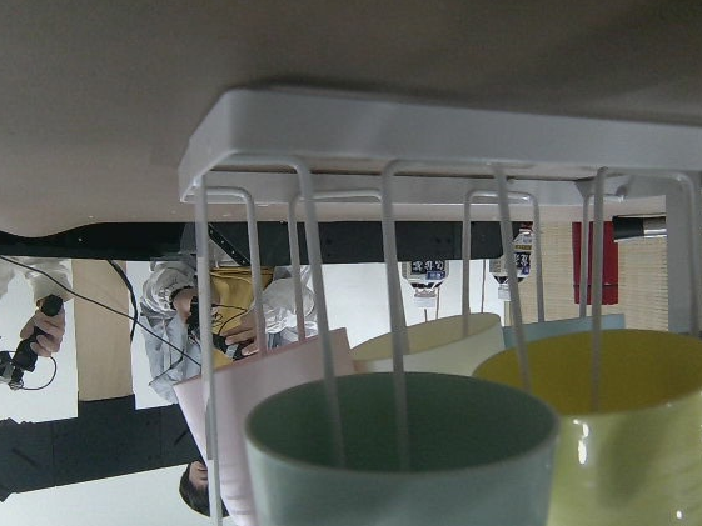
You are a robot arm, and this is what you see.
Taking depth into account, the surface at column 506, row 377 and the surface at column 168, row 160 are 15.1 cm apart.
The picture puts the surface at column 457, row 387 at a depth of 17.1 cm.
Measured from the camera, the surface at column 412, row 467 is 17.6 cm away.
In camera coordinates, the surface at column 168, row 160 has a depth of 22.8 cm.
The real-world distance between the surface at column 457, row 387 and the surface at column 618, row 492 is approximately 5.2 cm.
